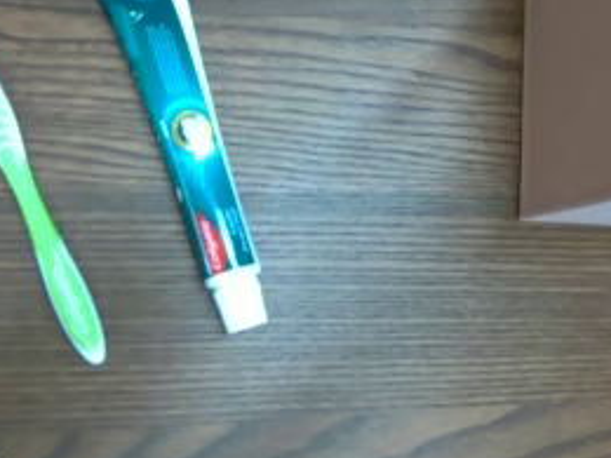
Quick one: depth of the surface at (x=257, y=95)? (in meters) Around 0.314 meters.
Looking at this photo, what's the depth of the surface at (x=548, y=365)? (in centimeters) Maybe 32.4 centimeters.
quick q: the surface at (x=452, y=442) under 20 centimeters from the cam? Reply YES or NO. NO
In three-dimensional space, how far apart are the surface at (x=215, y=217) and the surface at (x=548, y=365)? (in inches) Around 6.2 inches.
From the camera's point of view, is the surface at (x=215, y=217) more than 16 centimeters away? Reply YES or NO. YES
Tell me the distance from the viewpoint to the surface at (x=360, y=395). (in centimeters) I'd say 31.1 centimeters.
